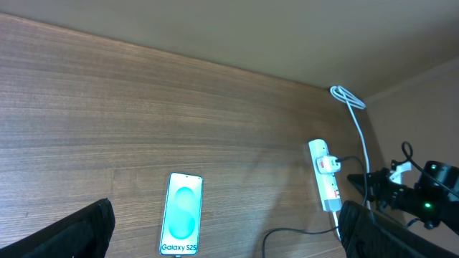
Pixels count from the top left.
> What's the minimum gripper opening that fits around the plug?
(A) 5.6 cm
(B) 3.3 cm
A
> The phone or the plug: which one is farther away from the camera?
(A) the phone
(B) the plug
B
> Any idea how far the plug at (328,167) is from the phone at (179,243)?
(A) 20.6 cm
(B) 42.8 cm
B
